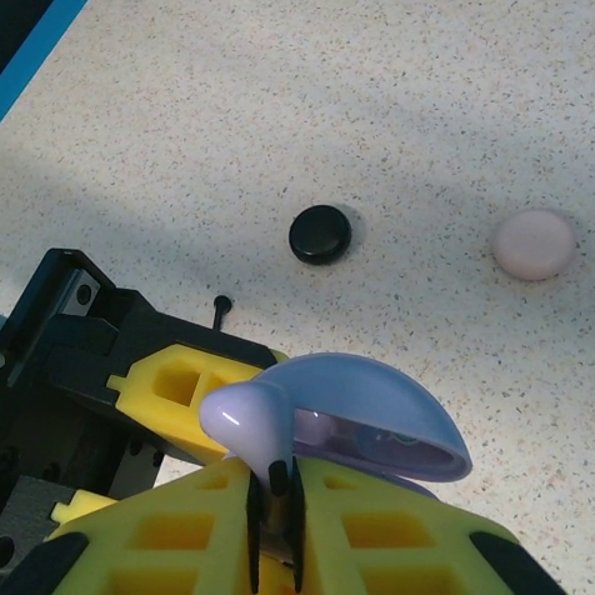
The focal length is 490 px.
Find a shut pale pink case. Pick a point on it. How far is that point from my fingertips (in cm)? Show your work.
Where the fingertips would meet: pixel (275, 481), depth ≈ 9.3 cm
Shut pale pink case: pixel (534, 244), depth ≈ 32.1 cm
Ahead = object depth - fingertip depth = 32.1 - 9.3 = 22.8 cm
Right of the fingertips ≈ 17.4 cm
Down from the fingertips ≈ -7.1 cm
Distance = √(ahead² + right² + down²) = √(22.8² + 17.4² + (-7.1)²) = 29.5 cm
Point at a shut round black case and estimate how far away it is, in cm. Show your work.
Pixel: (319, 233)
Edge pixels: (289, 235), (350, 235)
Span in pixels = 350 - 289 = 61 px
Physical span ≈ 4.7 cm
Depth = focal length · physical span / span in pixels = 490 · 4.7 / 61 = 37.8 cm
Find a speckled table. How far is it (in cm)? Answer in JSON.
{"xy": [429, 133], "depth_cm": 39.2}
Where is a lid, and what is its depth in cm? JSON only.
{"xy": [373, 398], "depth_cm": 9.3}
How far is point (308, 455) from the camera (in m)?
0.104
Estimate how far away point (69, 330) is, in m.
0.135
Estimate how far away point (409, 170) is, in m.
0.388
